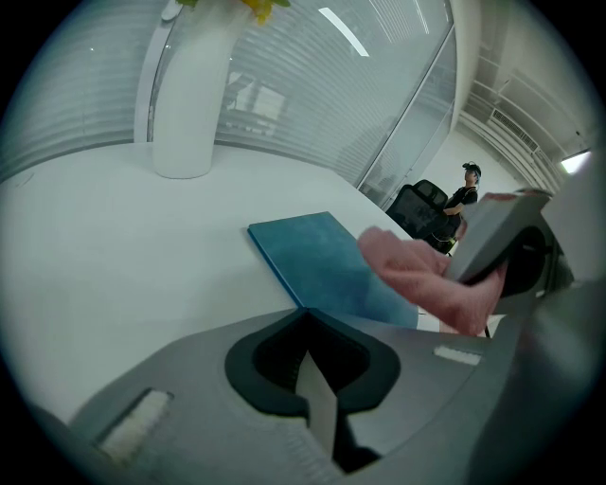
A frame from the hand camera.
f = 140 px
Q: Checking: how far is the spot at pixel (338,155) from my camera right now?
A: 24.4 in
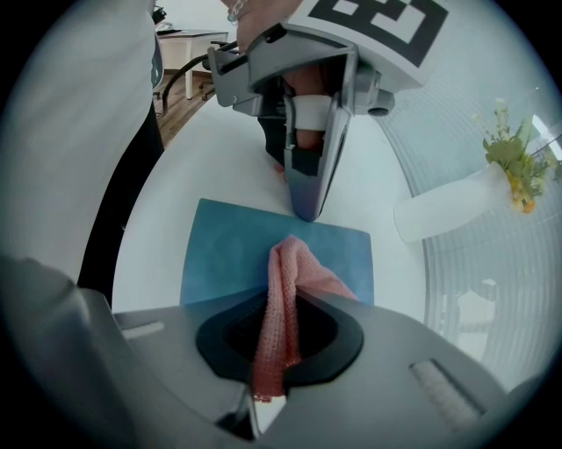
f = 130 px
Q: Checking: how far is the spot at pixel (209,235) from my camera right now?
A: 4.1 in
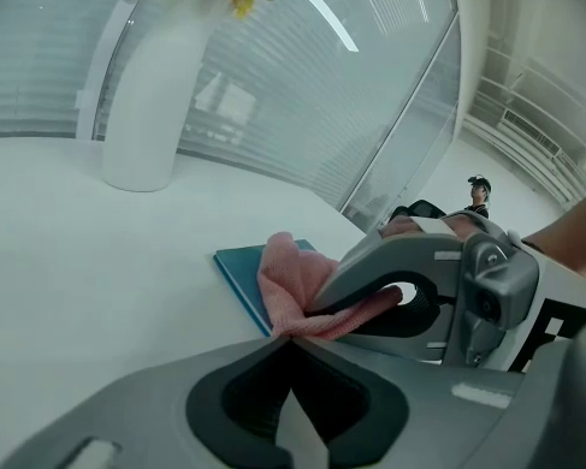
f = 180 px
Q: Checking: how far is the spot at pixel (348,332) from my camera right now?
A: 4.6 in
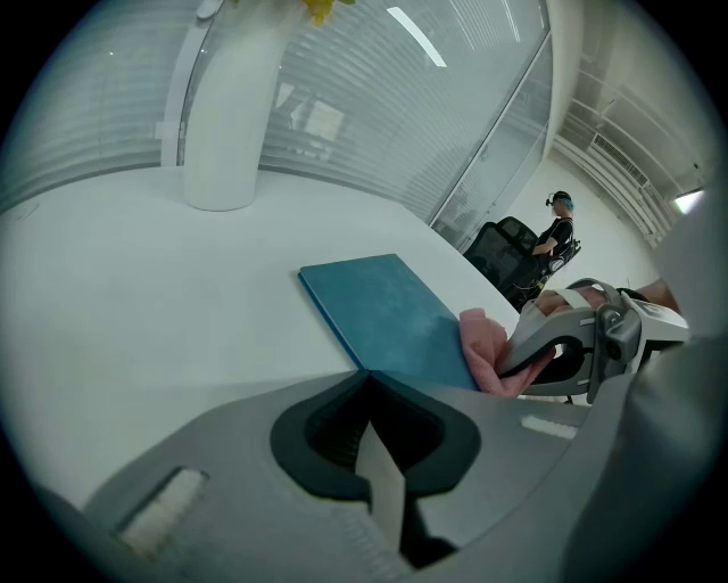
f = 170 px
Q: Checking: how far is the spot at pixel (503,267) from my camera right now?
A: 33.0 in
